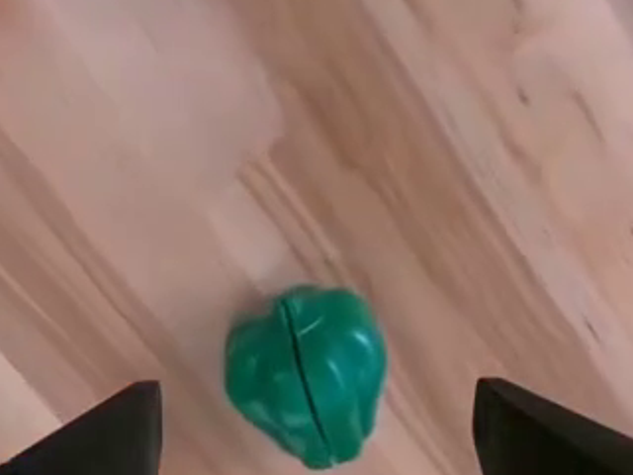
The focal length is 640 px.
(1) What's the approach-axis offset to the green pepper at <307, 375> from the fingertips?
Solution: roughly 6.0 centimeters
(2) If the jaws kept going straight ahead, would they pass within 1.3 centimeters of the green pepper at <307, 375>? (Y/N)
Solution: N
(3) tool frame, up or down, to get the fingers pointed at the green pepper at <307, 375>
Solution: down
